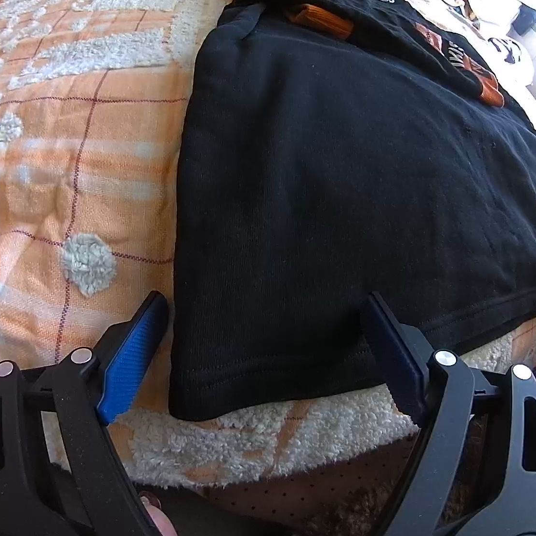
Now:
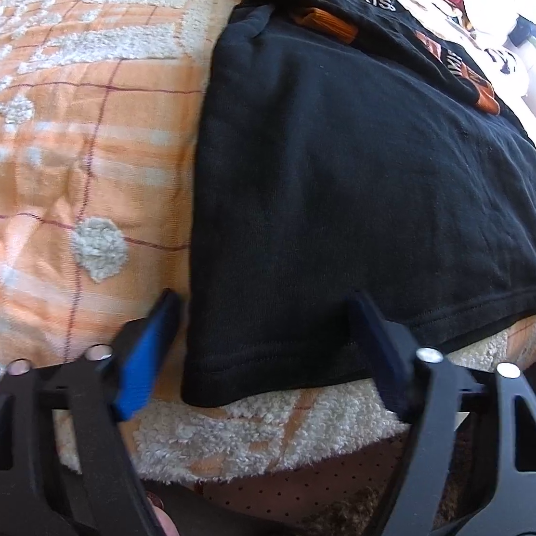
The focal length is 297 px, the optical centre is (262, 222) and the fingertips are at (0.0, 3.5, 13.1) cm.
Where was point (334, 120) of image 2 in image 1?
[326, 123]
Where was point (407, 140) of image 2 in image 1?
[405, 141]
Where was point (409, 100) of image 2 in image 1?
[407, 97]
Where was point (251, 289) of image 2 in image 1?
[237, 304]
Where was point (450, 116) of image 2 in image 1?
[451, 112]
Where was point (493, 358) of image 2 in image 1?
[497, 362]
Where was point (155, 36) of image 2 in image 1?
[143, 42]
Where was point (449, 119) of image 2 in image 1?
[450, 115]
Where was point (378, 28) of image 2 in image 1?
[375, 22]
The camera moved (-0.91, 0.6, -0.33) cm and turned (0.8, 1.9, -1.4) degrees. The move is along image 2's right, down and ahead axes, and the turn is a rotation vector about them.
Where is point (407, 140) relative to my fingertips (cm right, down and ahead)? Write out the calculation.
Same point in image 1: (405, 141)
Lens distortion: too large to triangulate
Depth ≈ 15.4 cm
Right of the camera ≈ 8.5 cm
Down from the camera ≈ -4.7 cm
From the fingertips = (right, down, depth) - fingertips = (8.5, -4.7, 15.4) - (0.0, 3.5, 13.1) = (8.5, -8.2, 2.3) cm
Between the fingers? no
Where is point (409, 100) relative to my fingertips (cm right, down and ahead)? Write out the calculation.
Same point in image 1: (407, 97)
Lens distortion: too large to triangulate
Depth ≈ 17.3 cm
Right of the camera ≈ 10.0 cm
Down from the camera ≈ -8.3 cm
From the fingertips = (right, down, depth) - fingertips = (10.0, -8.3, 17.3) - (0.0, 3.5, 13.1) = (10.0, -11.8, 4.2) cm
Between the fingers? no
